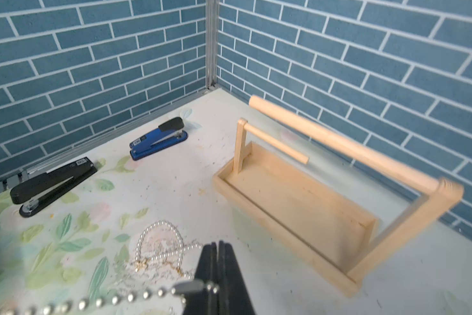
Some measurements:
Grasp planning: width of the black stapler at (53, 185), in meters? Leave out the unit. 0.061
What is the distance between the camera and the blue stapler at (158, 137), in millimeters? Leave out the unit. 566
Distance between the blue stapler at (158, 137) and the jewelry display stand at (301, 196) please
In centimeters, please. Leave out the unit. 37.2
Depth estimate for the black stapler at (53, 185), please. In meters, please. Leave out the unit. 0.448
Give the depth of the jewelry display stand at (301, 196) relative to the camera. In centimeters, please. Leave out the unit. 49.7
